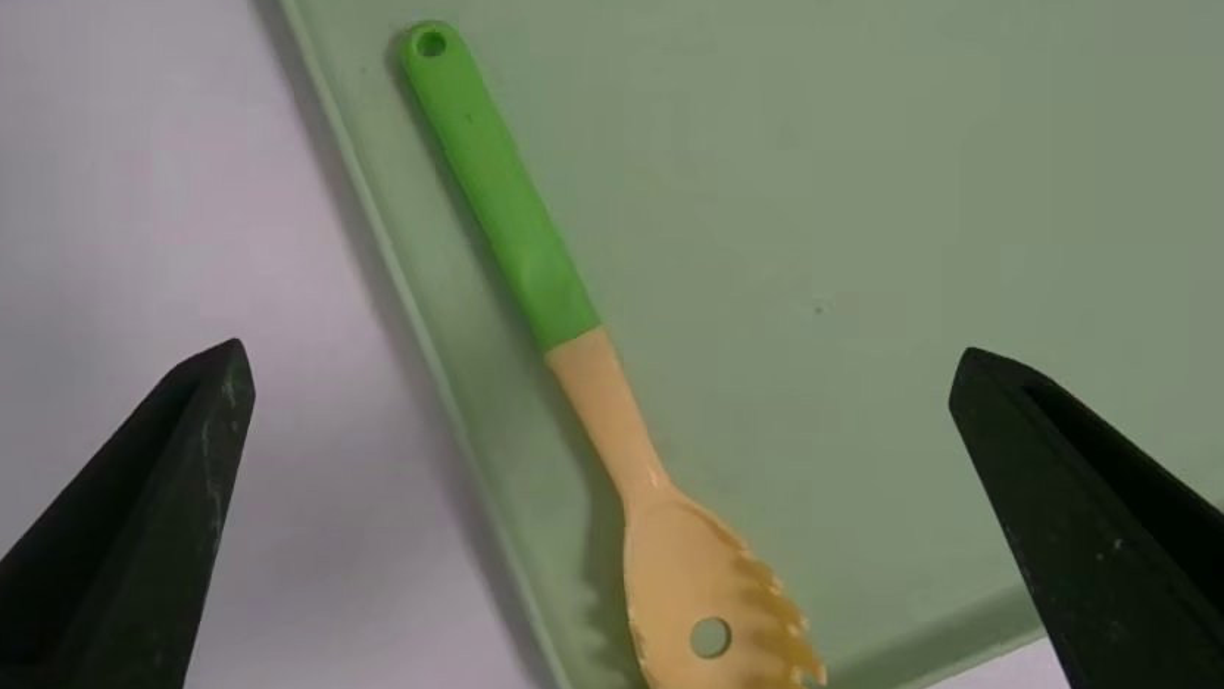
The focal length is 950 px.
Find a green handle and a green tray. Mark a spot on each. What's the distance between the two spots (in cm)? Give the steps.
Green handle: pixel (434, 56), depth ≈ 21.3 cm
Green tray: pixel (1030, 112), depth ≈ 22.4 cm
Offset across the image ≈ 14.1 cm
Depth offset = 22.4 − 21.3 = 1.1 cm
Distance = √(offset across the image² + depth offset²) = √(14.1² + 1.1²) = 14.1 cm
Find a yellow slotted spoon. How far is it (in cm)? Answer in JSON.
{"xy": [728, 660], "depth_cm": 21.7}
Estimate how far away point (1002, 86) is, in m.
0.223
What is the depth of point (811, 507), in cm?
22.2
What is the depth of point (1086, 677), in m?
0.096
